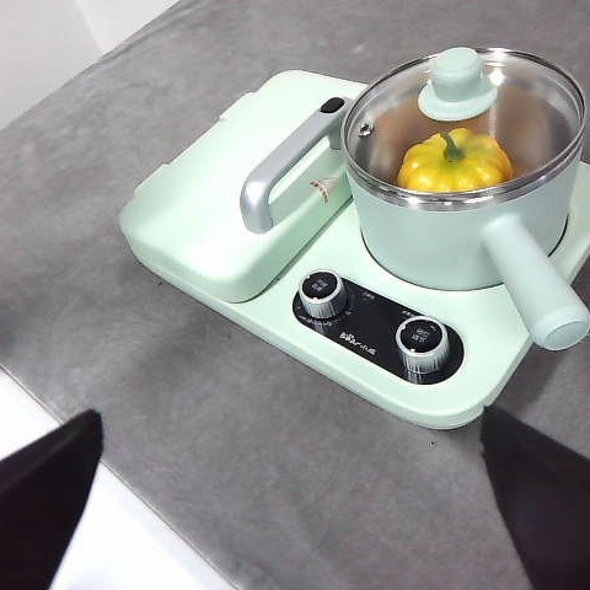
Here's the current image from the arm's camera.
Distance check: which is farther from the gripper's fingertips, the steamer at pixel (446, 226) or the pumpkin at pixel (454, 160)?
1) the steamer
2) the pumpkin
2)
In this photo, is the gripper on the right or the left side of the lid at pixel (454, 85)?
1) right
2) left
2)
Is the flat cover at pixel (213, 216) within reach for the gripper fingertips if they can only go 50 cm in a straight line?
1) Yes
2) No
1)
